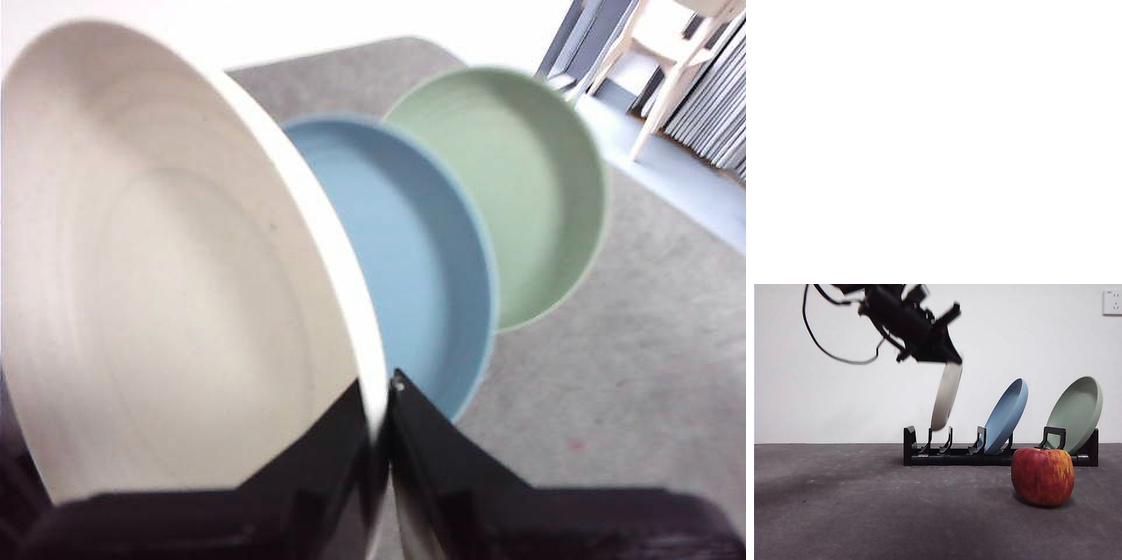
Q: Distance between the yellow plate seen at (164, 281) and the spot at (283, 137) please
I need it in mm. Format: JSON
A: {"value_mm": 99}
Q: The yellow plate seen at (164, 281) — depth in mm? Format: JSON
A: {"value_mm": 183}
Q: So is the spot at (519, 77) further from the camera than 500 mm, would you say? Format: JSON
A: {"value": false}
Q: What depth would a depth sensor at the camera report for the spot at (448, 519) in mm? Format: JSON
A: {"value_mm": 67}
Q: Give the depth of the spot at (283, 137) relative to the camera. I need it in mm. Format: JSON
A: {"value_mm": 106}
